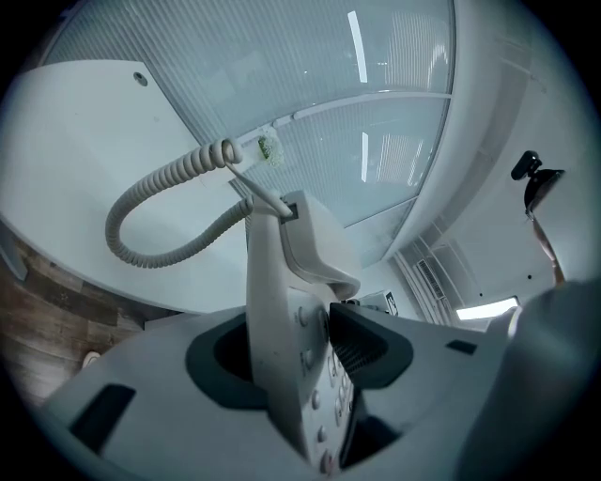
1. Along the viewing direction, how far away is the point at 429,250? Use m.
2.36 meters.
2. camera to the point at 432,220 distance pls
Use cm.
210 centimeters.
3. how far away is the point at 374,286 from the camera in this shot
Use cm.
288 centimeters.
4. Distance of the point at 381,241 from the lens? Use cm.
202 centimeters.
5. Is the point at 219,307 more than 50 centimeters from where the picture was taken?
Nope.
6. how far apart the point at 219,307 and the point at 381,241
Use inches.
89 inches.
